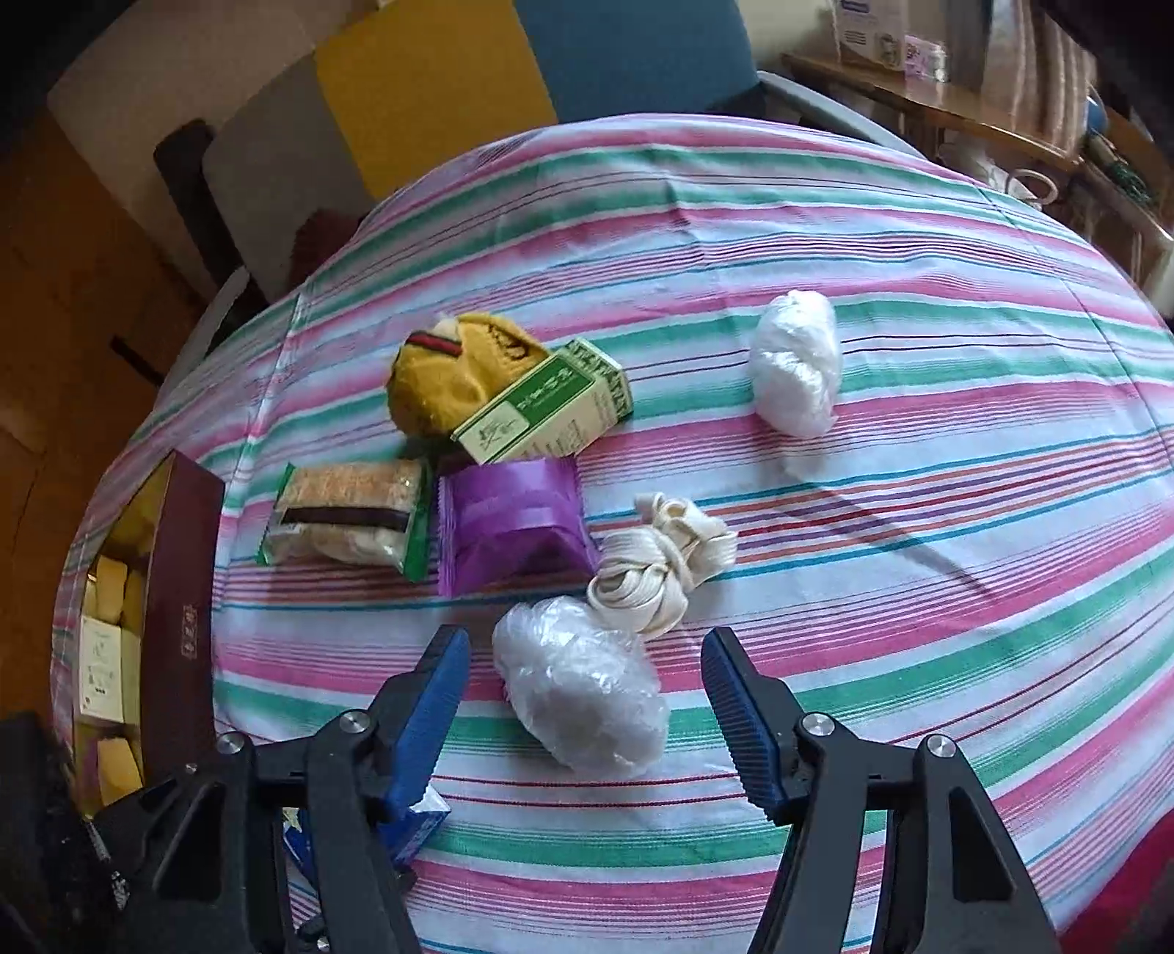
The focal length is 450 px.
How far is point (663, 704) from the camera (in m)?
0.122
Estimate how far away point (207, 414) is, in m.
0.339
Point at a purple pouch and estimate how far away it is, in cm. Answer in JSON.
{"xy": [511, 518], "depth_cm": 15.3}
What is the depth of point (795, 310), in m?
0.162
